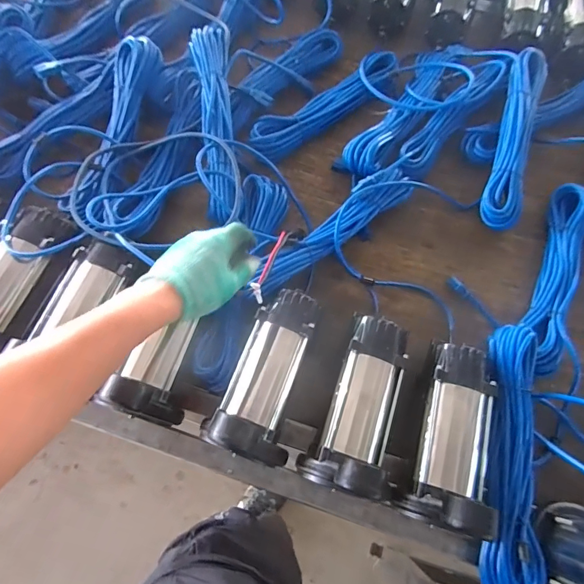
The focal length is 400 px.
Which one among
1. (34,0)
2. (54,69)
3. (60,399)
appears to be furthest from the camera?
(34,0)

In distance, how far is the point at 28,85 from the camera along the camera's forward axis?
753 mm

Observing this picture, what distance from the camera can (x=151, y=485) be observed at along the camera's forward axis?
4.182 feet

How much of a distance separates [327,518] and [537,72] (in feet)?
4.094

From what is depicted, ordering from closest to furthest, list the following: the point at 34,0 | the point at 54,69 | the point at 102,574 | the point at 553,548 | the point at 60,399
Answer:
the point at 60,399 → the point at 553,548 → the point at 54,69 → the point at 34,0 → the point at 102,574

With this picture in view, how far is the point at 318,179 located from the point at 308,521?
1029 mm

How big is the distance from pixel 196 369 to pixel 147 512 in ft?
3.100

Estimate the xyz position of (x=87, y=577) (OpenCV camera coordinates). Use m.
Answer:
(-0.592, 0.826, 1.161)

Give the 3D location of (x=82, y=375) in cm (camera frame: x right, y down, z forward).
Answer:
(-18.1, 7.2, 34.6)

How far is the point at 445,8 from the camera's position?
801mm

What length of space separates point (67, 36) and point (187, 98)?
0.284 m

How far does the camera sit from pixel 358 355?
56.4 cm

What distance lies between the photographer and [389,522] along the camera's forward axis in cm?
55.9

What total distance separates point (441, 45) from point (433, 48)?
1.6 cm

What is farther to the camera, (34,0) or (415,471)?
(34,0)

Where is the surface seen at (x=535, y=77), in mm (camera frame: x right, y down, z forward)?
(440, -388, 725)

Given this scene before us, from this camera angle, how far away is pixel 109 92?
0.721m

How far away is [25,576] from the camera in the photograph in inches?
45.62

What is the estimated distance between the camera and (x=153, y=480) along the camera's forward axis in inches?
50.44

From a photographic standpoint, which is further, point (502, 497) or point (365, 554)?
point (365, 554)

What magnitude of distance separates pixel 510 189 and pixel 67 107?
0.784 metres

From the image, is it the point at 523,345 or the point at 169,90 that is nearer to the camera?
the point at 523,345

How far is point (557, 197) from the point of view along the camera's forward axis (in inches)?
28.00
